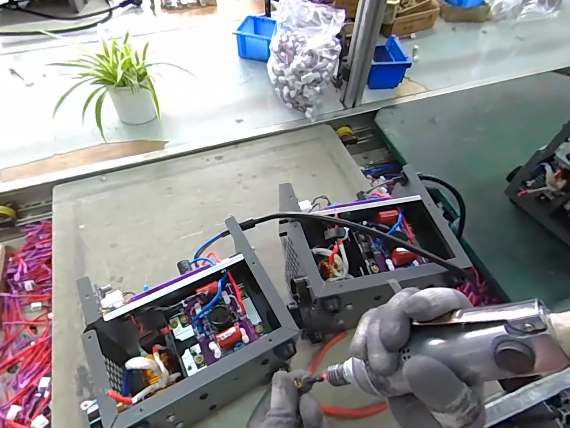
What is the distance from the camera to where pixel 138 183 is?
67.8 centimetres

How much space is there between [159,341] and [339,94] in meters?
0.704

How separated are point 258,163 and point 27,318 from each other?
0.506m

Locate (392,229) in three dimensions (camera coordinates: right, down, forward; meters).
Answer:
(0.146, 0.020, 0.480)

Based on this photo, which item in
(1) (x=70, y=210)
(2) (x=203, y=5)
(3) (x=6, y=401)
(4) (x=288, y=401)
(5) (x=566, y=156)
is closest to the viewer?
(4) (x=288, y=401)

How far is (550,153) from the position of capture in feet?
1.954

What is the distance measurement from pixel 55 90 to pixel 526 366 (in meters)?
1.019

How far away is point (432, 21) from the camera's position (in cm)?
107.7

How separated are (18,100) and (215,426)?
855mm

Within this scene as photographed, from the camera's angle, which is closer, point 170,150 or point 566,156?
point 566,156

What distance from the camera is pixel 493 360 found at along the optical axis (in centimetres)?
21.4

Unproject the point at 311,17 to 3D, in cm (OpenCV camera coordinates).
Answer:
(5.6, -42.4, 75.4)

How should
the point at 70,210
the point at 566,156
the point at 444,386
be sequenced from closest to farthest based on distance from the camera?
1. the point at 444,386
2. the point at 566,156
3. the point at 70,210

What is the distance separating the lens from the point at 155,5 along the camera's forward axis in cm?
125.1

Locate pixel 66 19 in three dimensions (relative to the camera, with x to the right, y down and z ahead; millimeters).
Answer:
(-684, -609, 1077)

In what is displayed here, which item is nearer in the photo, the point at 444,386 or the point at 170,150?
the point at 444,386

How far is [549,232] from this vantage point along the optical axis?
24.90 inches

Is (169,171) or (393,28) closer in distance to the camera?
(169,171)

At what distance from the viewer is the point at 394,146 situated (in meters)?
0.775

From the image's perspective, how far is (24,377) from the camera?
0.537m

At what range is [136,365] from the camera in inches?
14.52

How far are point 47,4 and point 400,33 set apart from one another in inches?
44.75

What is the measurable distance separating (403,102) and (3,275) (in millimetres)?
917
